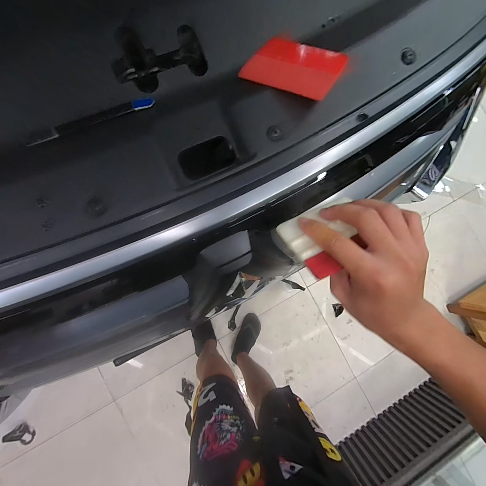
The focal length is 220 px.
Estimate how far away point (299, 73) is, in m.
0.237
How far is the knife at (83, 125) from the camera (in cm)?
23.3
